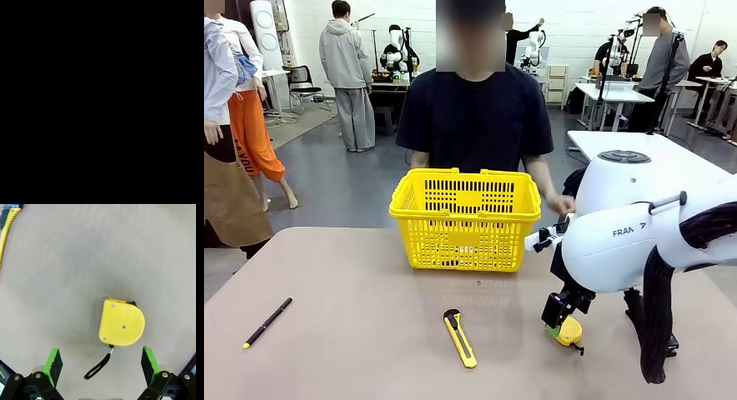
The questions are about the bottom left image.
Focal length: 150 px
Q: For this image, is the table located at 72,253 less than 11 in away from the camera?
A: yes
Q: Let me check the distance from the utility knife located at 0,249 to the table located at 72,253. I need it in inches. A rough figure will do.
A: 4 in
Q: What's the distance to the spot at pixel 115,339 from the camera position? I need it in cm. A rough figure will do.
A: 19 cm
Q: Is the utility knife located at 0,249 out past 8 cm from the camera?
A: yes
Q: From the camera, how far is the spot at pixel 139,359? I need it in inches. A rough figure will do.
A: 9 in
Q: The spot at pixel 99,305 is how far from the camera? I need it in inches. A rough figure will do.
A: 8 in
